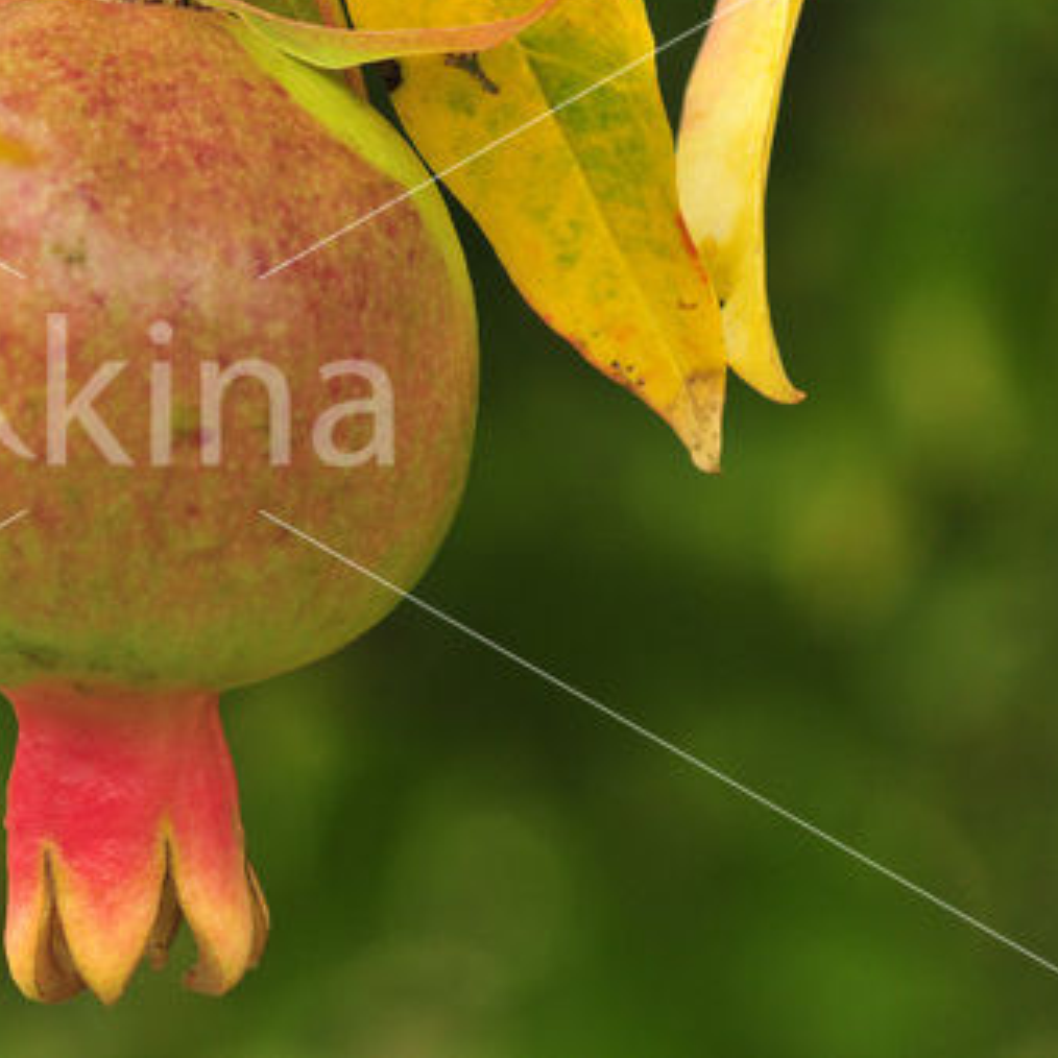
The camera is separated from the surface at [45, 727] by 27.7 centimetres.
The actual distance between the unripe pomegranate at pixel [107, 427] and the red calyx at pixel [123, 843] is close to 4.3 centimetres.
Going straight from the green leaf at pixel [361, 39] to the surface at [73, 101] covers 2.4 centimetres.
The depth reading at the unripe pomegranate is 24.8 centimetres.
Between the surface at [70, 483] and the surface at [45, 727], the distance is 3.5 centimetres.
